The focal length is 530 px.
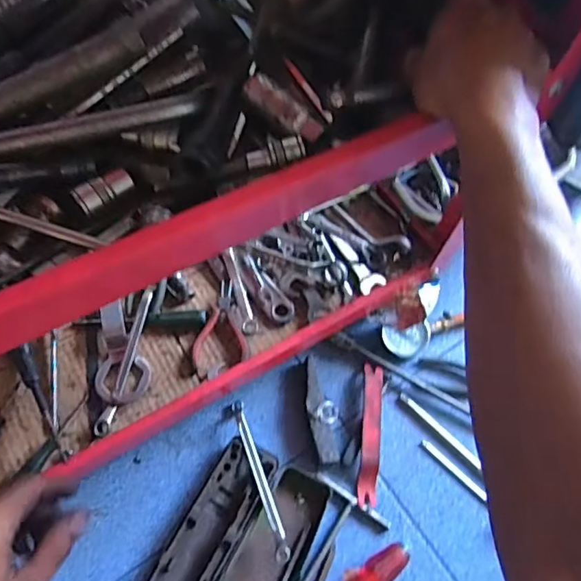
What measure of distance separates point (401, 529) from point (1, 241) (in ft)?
1.678

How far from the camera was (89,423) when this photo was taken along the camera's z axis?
22.89 inches

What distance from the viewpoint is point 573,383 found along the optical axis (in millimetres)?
246

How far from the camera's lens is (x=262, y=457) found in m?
0.606

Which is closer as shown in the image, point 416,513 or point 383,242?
point 416,513

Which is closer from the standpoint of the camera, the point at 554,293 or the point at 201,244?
the point at 554,293

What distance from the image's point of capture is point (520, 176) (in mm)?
280

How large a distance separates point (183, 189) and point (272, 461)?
1.245 feet

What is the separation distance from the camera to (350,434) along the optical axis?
63.5cm

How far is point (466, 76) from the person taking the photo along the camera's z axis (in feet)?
0.996

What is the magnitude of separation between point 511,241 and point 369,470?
1.363ft

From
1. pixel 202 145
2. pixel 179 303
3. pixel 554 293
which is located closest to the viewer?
pixel 554 293

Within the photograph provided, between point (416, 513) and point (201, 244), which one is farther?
point (416, 513)

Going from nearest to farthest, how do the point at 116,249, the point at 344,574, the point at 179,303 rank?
1. the point at 116,249
2. the point at 344,574
3. the point at 179,303

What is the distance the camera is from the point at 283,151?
334mm

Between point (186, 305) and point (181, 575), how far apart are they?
29.9 cm

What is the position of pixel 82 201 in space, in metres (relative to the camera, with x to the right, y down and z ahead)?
(-0.128, -0.055, 0.322)

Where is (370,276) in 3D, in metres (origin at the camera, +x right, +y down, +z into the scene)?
(0.100, -0.018, 0.663)

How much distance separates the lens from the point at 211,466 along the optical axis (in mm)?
623

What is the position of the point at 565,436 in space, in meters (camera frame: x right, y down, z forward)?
(0.127, 0.067, 0.244)

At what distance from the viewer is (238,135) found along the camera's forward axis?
0.368 metres

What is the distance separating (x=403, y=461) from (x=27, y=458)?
42.5 cm

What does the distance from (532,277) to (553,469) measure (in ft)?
0.301
